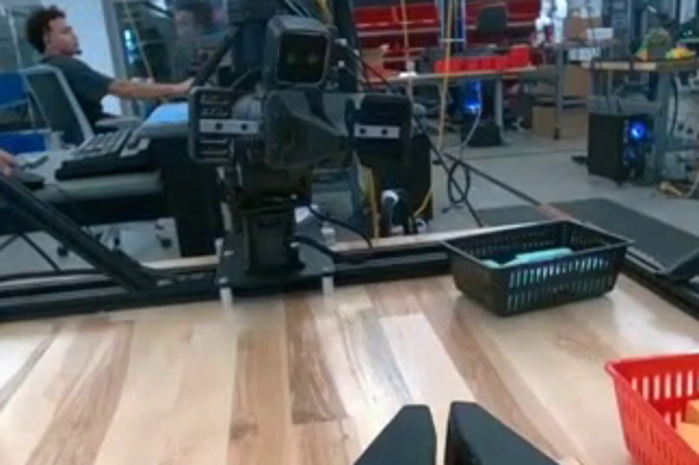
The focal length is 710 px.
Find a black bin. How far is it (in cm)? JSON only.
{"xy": [533, 286], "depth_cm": 67.0}
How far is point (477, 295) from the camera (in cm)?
69.9
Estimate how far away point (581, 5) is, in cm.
413.8
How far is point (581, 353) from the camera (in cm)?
58.1
